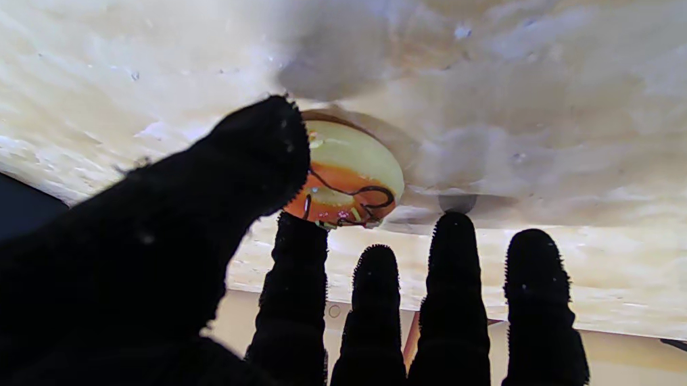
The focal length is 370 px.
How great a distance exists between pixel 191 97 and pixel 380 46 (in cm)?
6.3

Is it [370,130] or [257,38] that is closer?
[257,38]

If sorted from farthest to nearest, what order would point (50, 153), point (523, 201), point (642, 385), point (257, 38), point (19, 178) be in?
1. point (642, 385)
2. point (19, 178)
3. point (50, 153)
4. point (523, 201)
5. point (257, 38)

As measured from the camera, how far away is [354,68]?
0.09 m

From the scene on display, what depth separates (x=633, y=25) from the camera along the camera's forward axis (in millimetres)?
68

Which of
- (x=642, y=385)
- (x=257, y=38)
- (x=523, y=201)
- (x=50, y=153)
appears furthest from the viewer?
(x=642, y=385)

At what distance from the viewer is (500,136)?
0.10m

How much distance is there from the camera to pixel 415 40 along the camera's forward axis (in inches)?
3.18

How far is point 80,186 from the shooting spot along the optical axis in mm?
211

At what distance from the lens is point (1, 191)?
0.693 ft

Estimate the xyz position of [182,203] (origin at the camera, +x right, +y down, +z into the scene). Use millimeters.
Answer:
(-24, 2, 57)

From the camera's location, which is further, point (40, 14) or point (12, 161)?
point (12, 161)

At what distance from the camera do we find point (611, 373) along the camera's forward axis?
0.30 metres

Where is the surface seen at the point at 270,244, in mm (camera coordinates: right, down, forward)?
(-49, 35, 250)

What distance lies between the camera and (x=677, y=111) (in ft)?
0.28

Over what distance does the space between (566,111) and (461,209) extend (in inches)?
2.55

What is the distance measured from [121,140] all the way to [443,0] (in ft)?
0.44

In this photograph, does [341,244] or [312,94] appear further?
[341,244]

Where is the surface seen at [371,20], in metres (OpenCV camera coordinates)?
(0.006, -0.036, 0.079)

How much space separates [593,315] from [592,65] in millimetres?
256

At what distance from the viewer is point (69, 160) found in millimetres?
178

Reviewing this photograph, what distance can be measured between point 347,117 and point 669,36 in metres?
0.07

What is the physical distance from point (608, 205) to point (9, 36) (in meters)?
0.19
